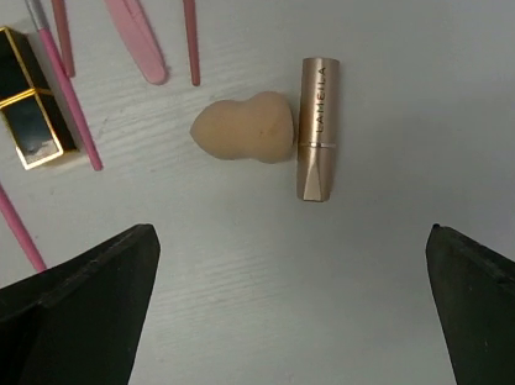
The distance from the fingertips to the gold lipstick tube is 0.13 meters.
